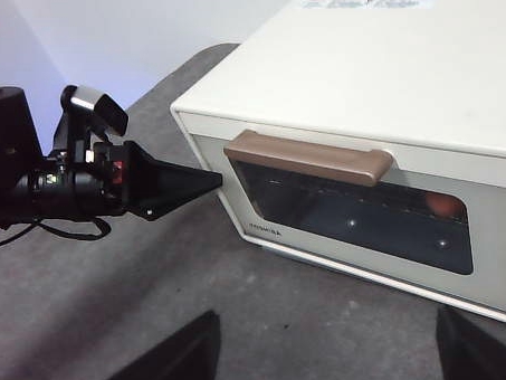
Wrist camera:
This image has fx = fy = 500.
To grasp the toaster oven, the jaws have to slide right.
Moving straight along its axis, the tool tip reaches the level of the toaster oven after 19 cm.
